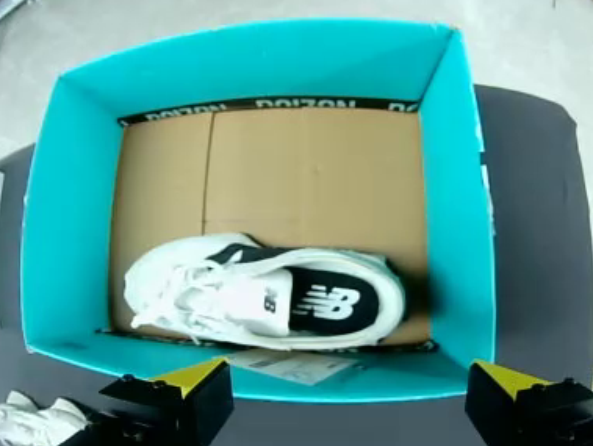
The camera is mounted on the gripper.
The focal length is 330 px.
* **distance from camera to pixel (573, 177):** 0.33 m
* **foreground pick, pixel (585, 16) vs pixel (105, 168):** pixel (105, 168)
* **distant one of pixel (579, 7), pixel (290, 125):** pixel (579, 7)
